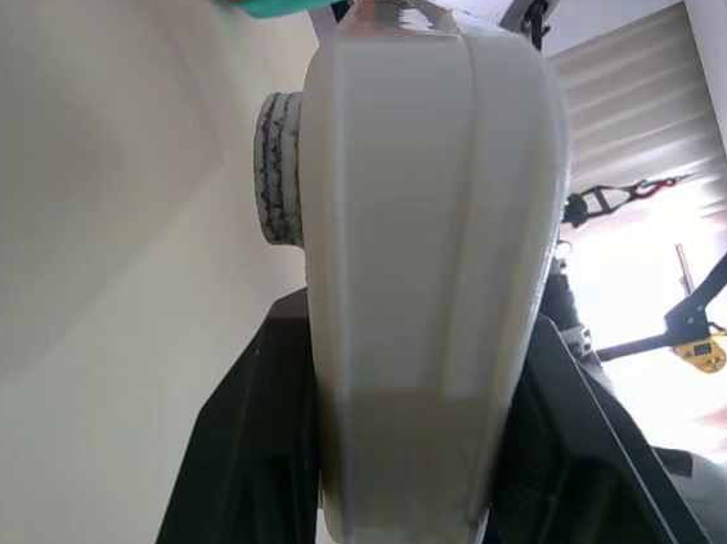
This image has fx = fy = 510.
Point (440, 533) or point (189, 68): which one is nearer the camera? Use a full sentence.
Of point (440, 533) and point (189, 68), the shallower in depth is point (440, 533).
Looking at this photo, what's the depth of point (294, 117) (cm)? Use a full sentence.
In camera coordinates, point (294, 117) has a depth of 6.3cm.
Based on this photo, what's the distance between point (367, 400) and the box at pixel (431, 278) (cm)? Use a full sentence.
The vector from point (367, 400) to the box at pixel (431, 278) has a length of 1.7cm.
